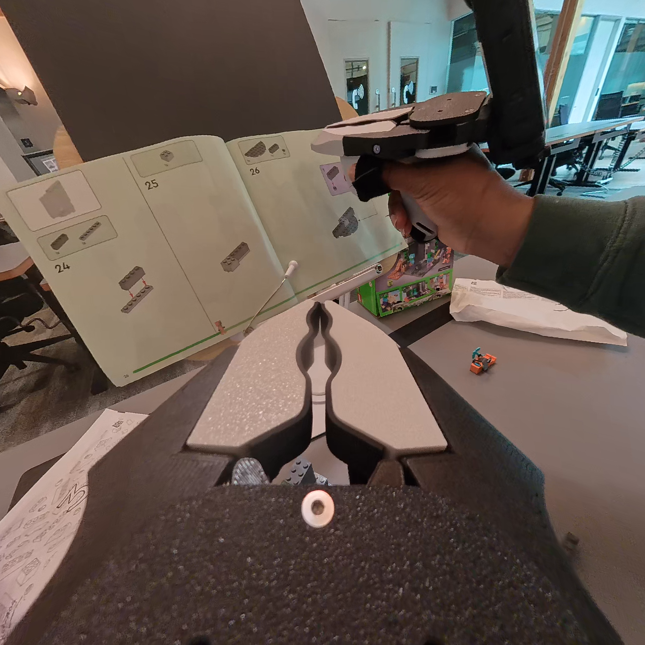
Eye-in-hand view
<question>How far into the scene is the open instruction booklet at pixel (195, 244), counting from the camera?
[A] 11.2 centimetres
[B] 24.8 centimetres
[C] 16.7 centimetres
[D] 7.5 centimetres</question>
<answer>B</answer>
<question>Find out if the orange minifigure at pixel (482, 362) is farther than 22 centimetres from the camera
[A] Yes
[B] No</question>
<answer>A</answer>
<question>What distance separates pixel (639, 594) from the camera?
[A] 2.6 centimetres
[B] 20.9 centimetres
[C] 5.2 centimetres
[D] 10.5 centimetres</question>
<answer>B</answer>
